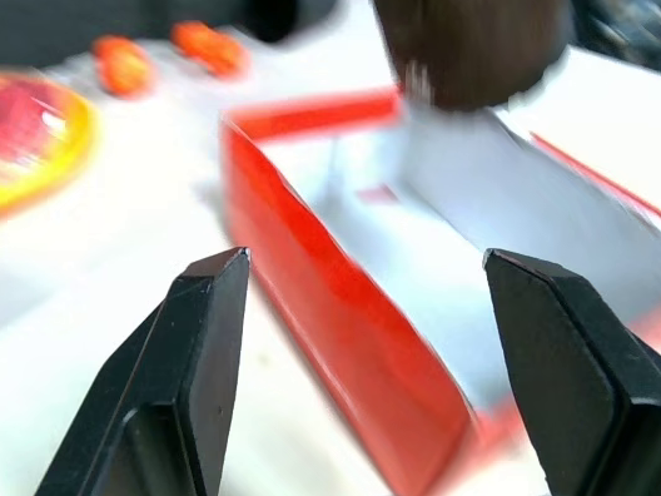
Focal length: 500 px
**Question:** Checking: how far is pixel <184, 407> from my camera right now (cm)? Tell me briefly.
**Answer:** 6.1 cm.

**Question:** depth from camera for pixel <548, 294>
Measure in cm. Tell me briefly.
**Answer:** Depth: 7.7 cm.

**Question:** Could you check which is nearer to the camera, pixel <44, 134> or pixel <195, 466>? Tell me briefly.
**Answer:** Looks like pixel <195, 466>.

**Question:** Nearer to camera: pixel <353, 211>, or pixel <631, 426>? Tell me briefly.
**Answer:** Pixel <631, 426>.

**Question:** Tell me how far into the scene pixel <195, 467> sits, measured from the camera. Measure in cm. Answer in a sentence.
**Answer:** I'd estimate 6.5 cm.

